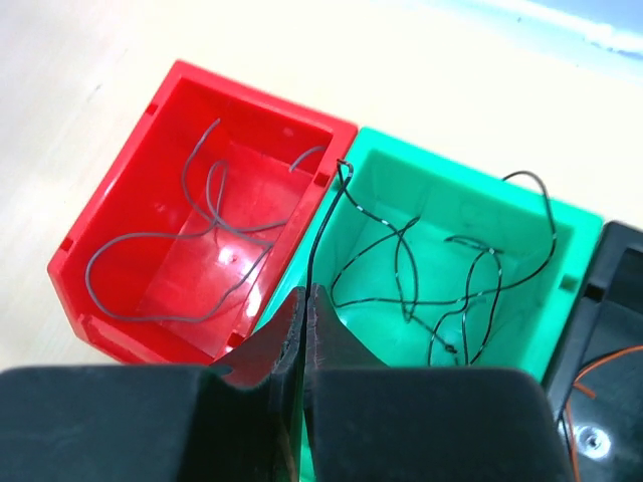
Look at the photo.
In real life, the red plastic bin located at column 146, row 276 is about 181 millimeters long.
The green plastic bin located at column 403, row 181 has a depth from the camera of 216 millimeters.
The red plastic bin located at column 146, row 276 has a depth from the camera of 275 millimeters.
